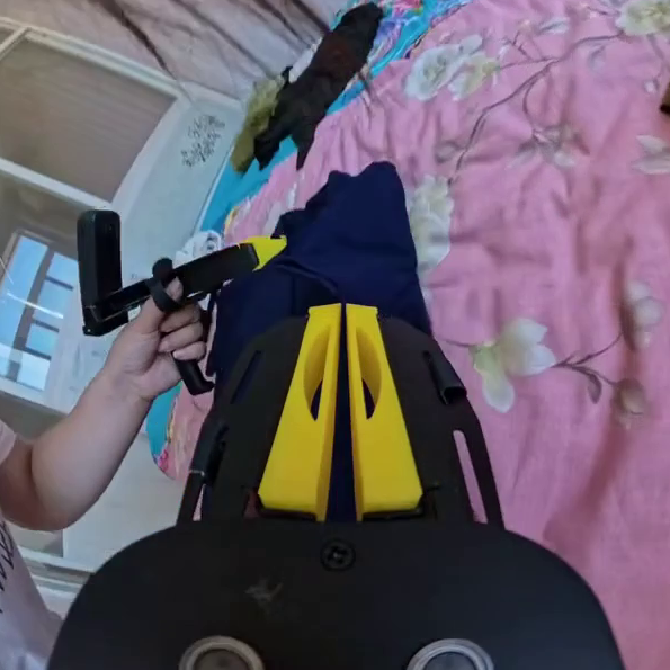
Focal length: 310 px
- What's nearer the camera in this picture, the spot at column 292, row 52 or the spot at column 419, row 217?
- The spot at column 419, row 217
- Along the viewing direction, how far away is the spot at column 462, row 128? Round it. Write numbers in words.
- Twenty-four centimetres
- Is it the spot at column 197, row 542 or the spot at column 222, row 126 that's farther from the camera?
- The spot at column 222, row 126
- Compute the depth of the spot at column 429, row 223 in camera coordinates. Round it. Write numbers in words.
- Twenty-five centimetres
